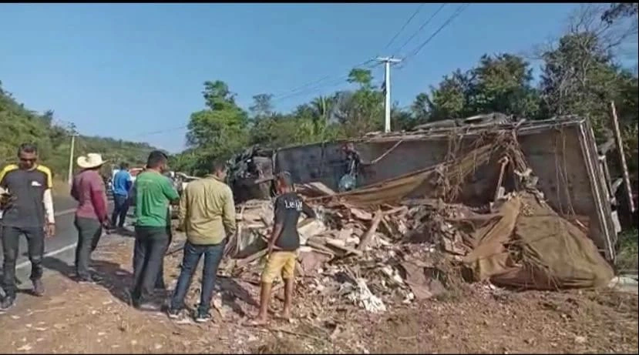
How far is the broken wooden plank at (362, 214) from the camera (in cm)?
890.6
